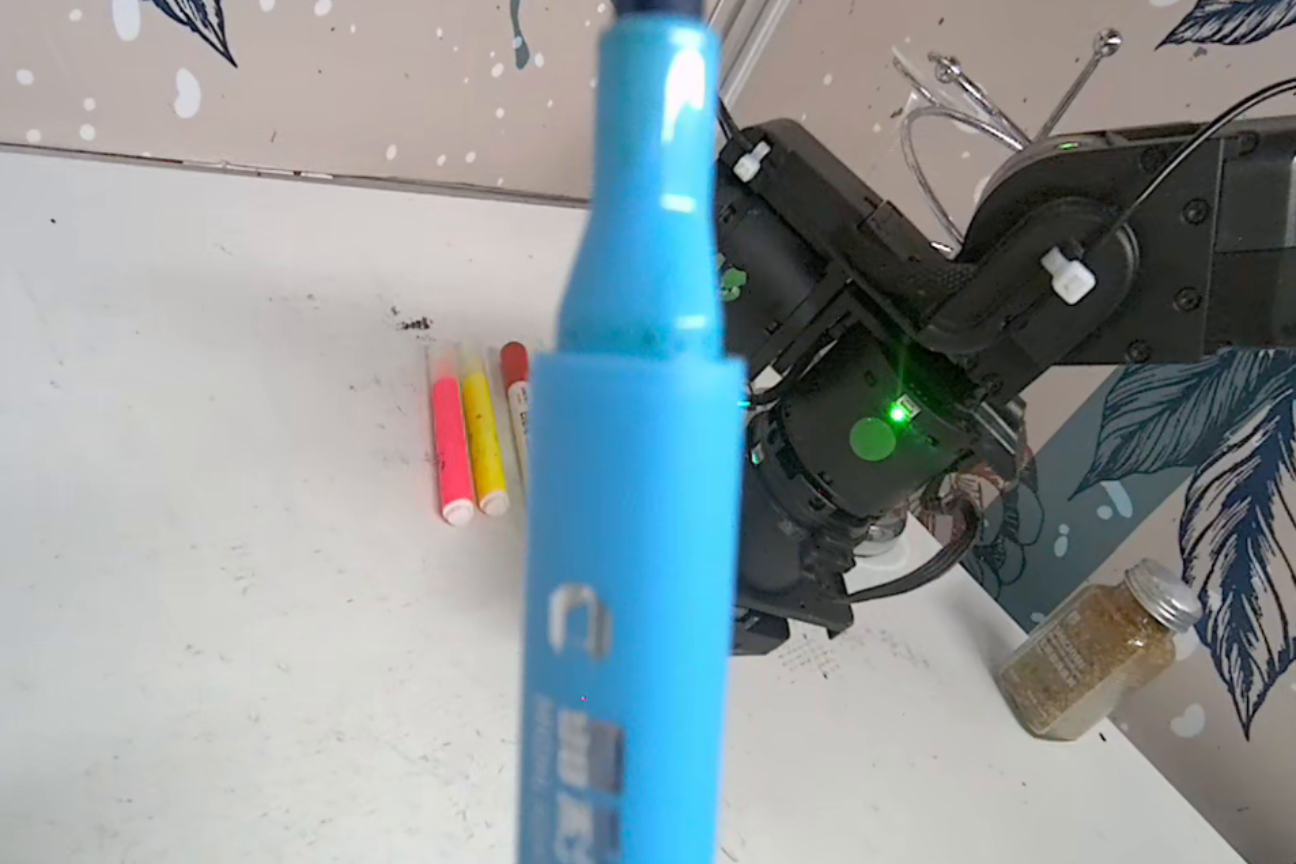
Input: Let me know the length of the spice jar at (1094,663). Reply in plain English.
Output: Around 12 centimetres, longest side.
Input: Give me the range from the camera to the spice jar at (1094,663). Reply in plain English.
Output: The depth is 55 centimetres.
